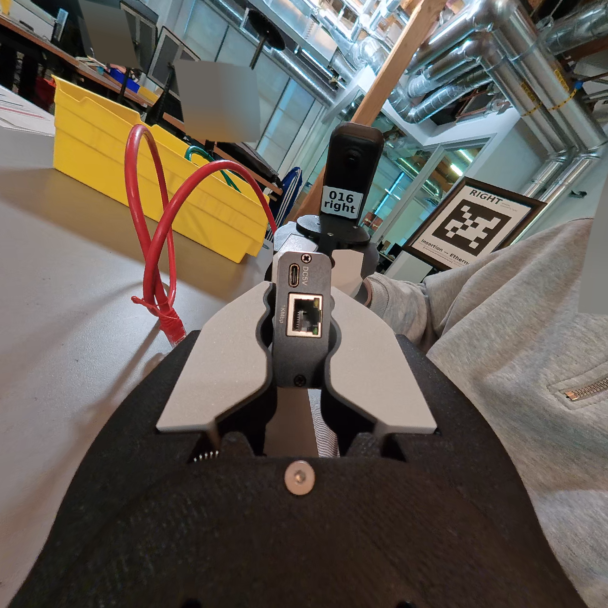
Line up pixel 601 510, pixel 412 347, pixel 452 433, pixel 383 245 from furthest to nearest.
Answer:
pixel 383 245 > pixel 601 510 > pixel 412 347 > pixel 452 433

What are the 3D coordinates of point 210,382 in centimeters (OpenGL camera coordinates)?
(-2.7, -2.3, -7.4)

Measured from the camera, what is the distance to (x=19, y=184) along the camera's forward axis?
265 mm

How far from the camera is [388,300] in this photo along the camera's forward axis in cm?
38.3

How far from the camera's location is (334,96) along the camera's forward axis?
4985 millimetres

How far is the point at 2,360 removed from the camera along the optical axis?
133 millimetres

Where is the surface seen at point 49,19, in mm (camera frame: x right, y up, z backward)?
(-3763, 4198, -3768)

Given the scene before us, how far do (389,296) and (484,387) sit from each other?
0.165 metres

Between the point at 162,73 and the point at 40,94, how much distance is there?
153.9 cm

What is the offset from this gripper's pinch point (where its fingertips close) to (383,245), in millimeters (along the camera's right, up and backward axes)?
(1395, 1015, -4302)

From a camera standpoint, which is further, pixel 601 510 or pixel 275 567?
pixel 601 510

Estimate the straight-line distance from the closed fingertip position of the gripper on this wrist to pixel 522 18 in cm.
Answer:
284.3

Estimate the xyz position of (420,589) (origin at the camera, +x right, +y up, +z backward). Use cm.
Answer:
(1.7, -4.2, -3.8)

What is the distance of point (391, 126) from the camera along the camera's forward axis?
468.5 centimetres

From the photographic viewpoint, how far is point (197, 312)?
0.841ft

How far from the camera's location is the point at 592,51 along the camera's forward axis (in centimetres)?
202.3

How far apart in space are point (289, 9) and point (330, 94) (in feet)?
4.733

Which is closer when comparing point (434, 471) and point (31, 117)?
point (434, 471)

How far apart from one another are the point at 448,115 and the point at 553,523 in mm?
4619

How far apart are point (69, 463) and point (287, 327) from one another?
11.8 cm

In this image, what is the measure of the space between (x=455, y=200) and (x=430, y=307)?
1.987 feet

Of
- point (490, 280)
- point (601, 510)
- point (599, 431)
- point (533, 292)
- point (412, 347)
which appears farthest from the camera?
point (490, 280)

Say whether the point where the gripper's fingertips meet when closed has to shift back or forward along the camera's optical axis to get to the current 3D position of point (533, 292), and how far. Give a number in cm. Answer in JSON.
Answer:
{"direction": "forward", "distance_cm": 14.2}

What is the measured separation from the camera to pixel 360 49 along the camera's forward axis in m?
3.196

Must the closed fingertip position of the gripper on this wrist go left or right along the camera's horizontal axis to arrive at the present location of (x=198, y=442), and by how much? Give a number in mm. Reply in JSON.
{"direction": "left", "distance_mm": 23}

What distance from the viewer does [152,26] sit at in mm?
1726
